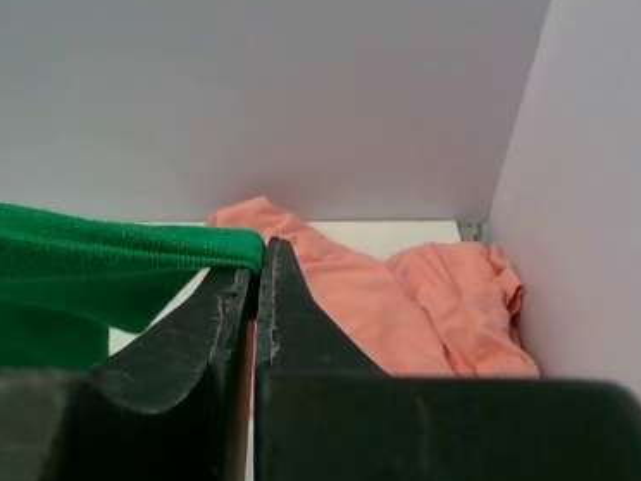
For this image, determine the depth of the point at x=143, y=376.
0.076 metres.

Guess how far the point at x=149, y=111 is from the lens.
0.773 metres.

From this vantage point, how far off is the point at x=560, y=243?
0.711 metres.

